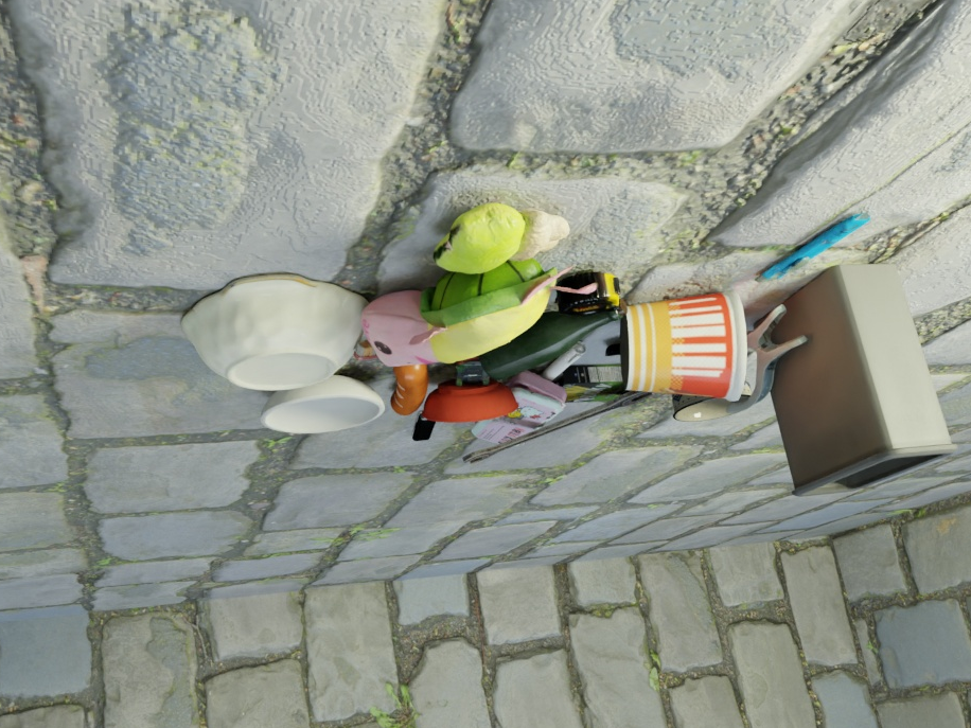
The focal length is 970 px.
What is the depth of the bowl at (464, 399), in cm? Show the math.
Edges: (424, 405), (516, 402)
Actual span: about 11.6 cm
Span in pixels = sqrt((516 - 424)^2 + (405 - 402)^2) = 92 px
Distance from the camera = focal length * actual span / span in pixels = 970 * 11.6 / 92 = 122.3 cm
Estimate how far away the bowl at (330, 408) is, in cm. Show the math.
Edges: (262, 424), (375, 391)
Actual span: about 14.3 cm
Span in pixels = sqrt((375 - 262)^2 + (424 - 391)^2) = 118 px
Distance from the camera = focal length * actual span / span in pixels = 970 * 14.3 / 118 = 117.6 cm
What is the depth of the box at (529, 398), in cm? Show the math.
Edges: (542, 376), (490, 443)
Actual span: about 11.6 cm
Span in pixels = sqrt((542 - 490)^2 + (443 - 376)^2) = 85 px
Distance from the camera = focal length * actual span / span in pixels = 970 * 11.6 / 85 = 132.4 cm
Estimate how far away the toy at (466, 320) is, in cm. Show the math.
Edges: (375, 356), (599, 284)
Actual span: about 22.4 cm
Span in pixels = sqrt((599 - 375)^2 + (356 - 284)^2) = 235 px
Distance from the camera = focal length * actual span / span in pixels = 970 * 22.4 / 235 = 92.5 cm
